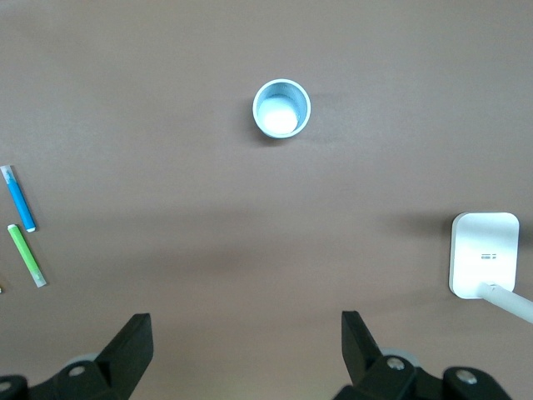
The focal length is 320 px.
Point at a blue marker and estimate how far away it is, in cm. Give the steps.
Position in the image: (13, 187)
Edge pixels: (4, 165), (32, 231)
Size in the image = sqrt((32 - 4)**2 + (231 - 165)**2) = 72 px
Real size ~ 13.2 cm
Depth = focal length * real size / size in the image = 320 * 13.2 / 72 = 58.7 cm
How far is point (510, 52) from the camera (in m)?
0.574
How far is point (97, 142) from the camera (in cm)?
60.2
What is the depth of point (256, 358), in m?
0.655
